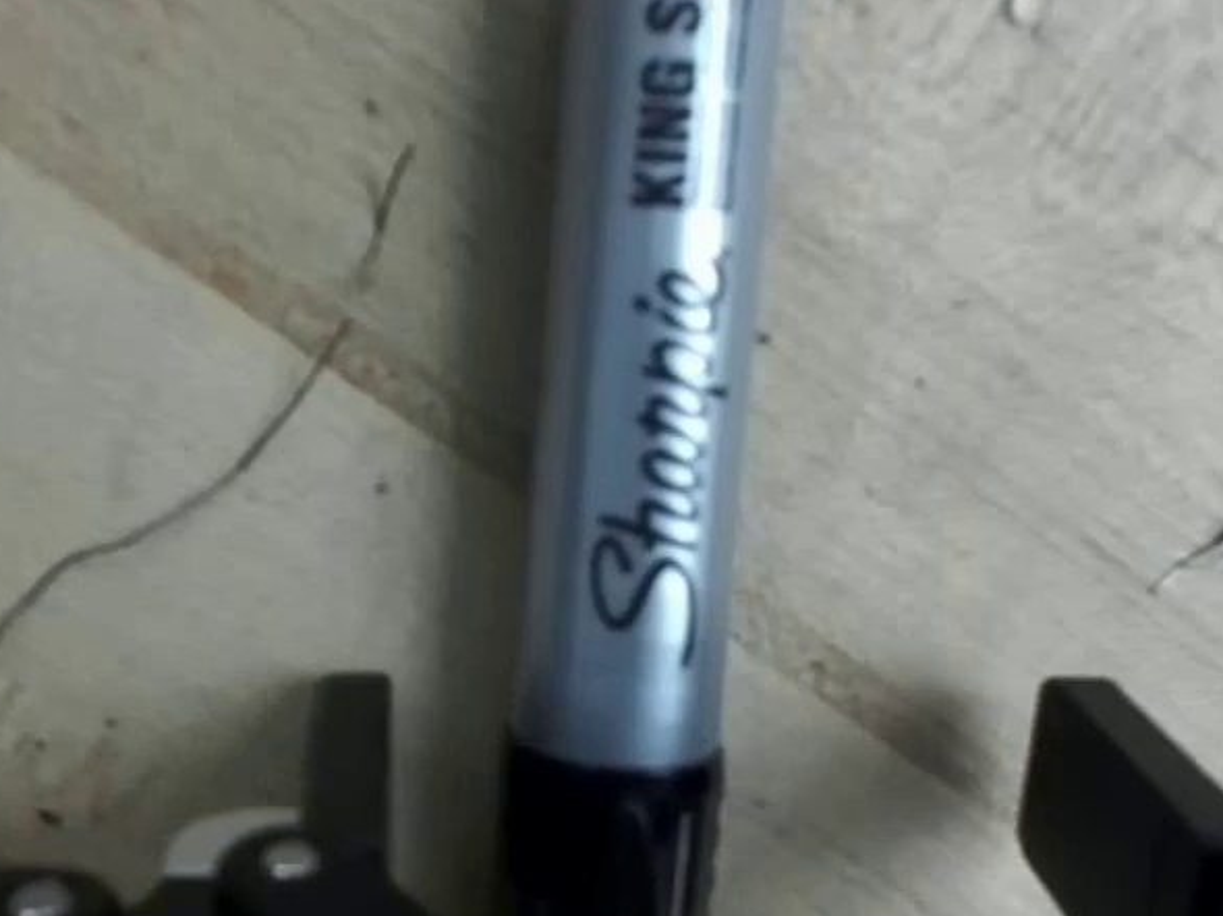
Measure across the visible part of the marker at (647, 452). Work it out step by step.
True span ≈ 1.9 cm
Opposite edges: (538, 443), (739, 460)
Span in the image = sqrt((739 - 538)^2 + (460 - 443)^2) = 202 px
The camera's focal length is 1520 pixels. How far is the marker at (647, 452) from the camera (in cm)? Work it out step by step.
Distance = focal length * true span / span in the image = 1520 * 1.9 / 202 = 14.3 cm
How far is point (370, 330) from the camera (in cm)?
15.8
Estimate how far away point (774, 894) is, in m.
0.174
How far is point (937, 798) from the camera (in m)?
0.175
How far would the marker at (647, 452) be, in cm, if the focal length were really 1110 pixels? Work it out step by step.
Distance = focal length * true span / span in the image = 1110 * 1.9 / 202 = 10.4 cm
